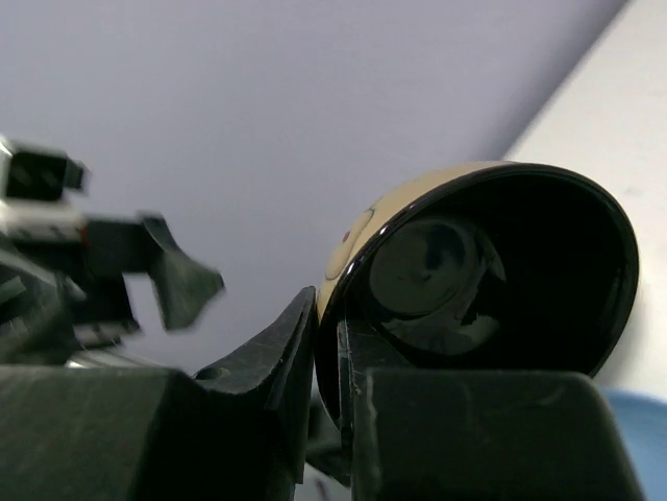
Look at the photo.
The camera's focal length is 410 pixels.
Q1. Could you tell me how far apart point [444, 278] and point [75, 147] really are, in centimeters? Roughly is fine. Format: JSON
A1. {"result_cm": 57}

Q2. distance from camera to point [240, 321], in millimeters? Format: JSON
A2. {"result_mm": 686}

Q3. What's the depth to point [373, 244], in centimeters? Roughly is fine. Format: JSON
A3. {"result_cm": 12}

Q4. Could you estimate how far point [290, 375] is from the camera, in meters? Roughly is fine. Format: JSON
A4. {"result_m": 0.08}

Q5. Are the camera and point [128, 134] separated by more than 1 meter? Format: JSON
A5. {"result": false}

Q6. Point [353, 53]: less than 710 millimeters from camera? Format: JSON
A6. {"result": true}

